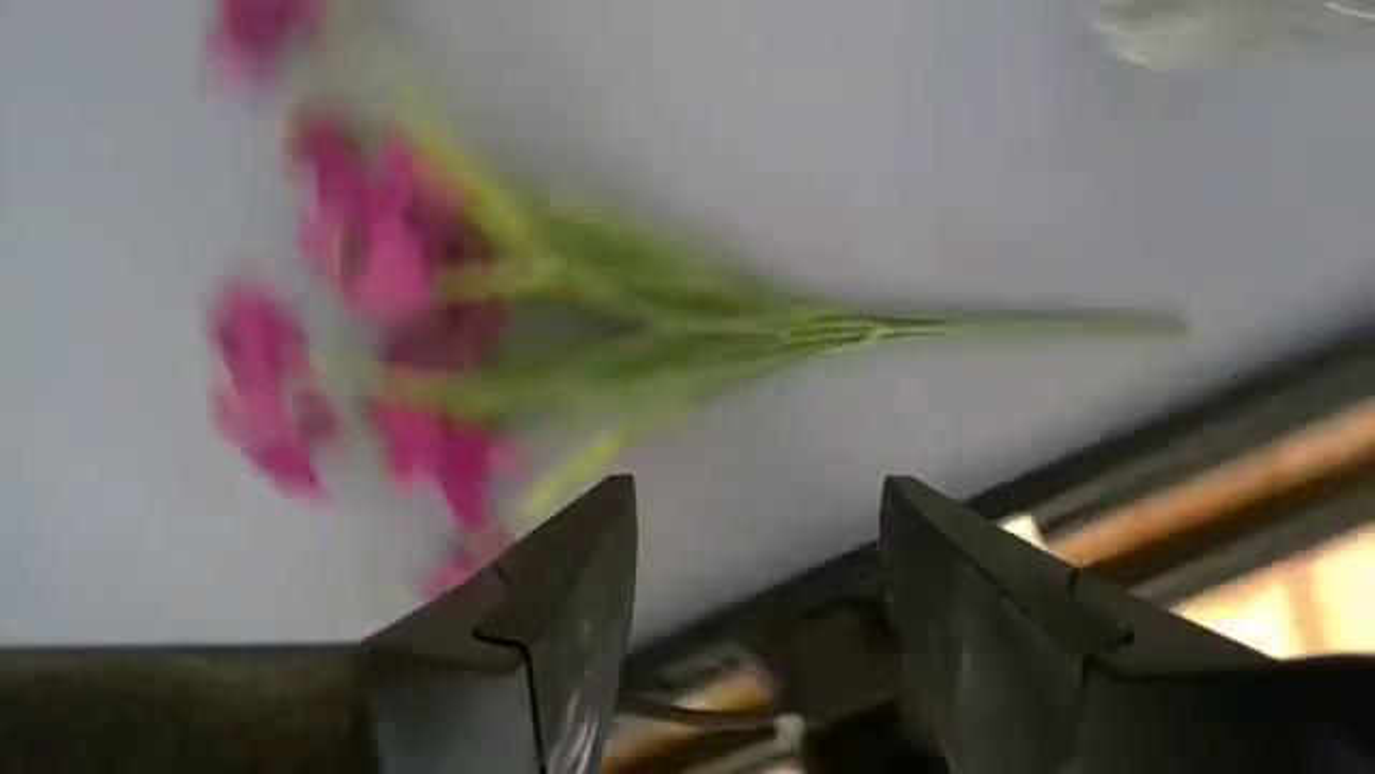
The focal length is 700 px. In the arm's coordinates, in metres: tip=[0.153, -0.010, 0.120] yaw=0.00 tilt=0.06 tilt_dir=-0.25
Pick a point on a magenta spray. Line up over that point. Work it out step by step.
Magenta spray: at (430, 323)
Going straight down, the gripper lands at: (706, 305)
Gap right in the picture ≈ -0.089 m
Gap up in the picture ≈ -0.004 m
Picture right, in the arm's axes = (cos(yaw), sin(yaw)) = (cos(0.00), sin(0.00)) = (1.000, 0.000)
Picture up, in the arm's axes = (-sin(yaw), cos(yaw)) = (0.000, 1.000)
Move = gap right × picture right + gap up × picture up = -0.089 × (1.000, 0.000) + (-0.004) × (0.000, 1.000) = (-0.089, -0.004) m
Goal = tip + move = (0.153, -0.010) + (-0.089, -0.004) = (0.064, -0.014) m
Distance to move = √((-0.089)² + (-0.004)²) = 0.089 m
Lined up before moving (within 0.02 m)? 0.089 ≥ 0.02, so no
